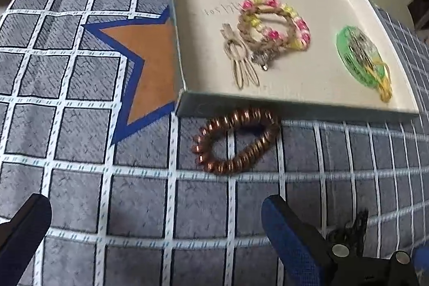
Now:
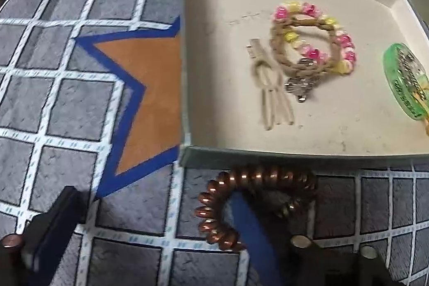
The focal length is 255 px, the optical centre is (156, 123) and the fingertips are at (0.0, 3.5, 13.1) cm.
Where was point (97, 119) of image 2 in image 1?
[109, 84]
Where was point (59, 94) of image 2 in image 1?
[75, 67]
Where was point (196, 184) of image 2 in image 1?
[190, 129]
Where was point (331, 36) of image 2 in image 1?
[288, 21]
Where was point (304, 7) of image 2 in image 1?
out of view
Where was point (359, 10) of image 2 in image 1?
[316, 0]
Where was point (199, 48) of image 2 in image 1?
[185, 29]
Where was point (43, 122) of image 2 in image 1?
[63, 89]
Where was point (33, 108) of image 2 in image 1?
[53, 79]
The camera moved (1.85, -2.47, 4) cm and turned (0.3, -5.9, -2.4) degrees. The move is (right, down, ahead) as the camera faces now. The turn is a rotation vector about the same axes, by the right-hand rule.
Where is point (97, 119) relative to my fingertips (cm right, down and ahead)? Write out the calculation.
Match in image 1: (109, 84)
Lens distortion: small
With the camera's turn undone = (109, 84) rotated by (-0.3, 5.9, 2.4) degrees = (137, 85)
Shift in x = 137 − 97 = 40 px
Pixels from centre = 137 − 156 = -19 px
Depth = (focal length × move right − pixels from centre × move ahead) / shift = (255 × 1.85 − (-19) × 4) / 40 = (471.75 − (-76)) / 40 = 547.75 / 40 = 13.7 cm
Right of the camera = (x − centre x) × depth / focal length = (97 − 156) × 13.7 / 255 = -3.2 cm
Down from the camera = (y − centre y) × depth / focal length = (119 − 123) × 13.7 / 255 = -0.2 cm
Offset = (right, down, depth) − fingertips = (-3.2, -0.2, 13.7) − (0.0, 3.5, 13.1) = (-3.2, -3.7, 0.6) cm
Between the fingers? no
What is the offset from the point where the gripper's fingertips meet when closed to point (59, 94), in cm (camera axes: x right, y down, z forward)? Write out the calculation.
Match in image 1: (75, 67)
Lens distortion: small
With the camera's turn undone = (75, 67) rotated by (-0.3, 5.9, 2.4) degrees = (105, 67)
Shift in x = 105 − 59 = 46 px
Pixels from centre = 105 − 156 = -51 px
Depth = (focal length × move right − pixels from centre × move ahead) / shift = (255 × 1.85 − (-51) × 4) / 46 = (471.75 − (-204)) / 46 = 675.75 / 46 = 14.7 cm
Right of the camera ≈ -5.9 cm
Down from the camera ≈ -1.7 cm
Offset = (right, down, depth) − fingertips = (-5.9, -1.7, 14.7) − (0.0, 3.5, 13.1) = (-5.9, -5.2, 1.6) cm
Between the fingers? no
